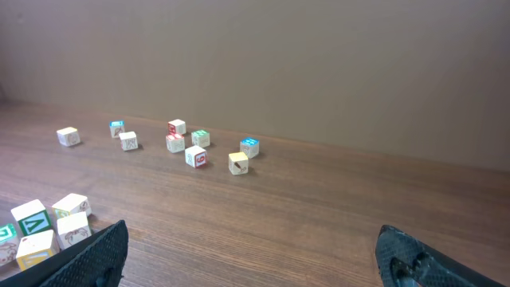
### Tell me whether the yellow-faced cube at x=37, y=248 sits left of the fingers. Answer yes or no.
yes

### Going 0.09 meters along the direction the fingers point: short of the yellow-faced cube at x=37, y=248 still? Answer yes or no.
yes

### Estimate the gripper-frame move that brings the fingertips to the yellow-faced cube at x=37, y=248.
left by 0.234 meters / down by 0.149 meters / forward by 0.132 meters

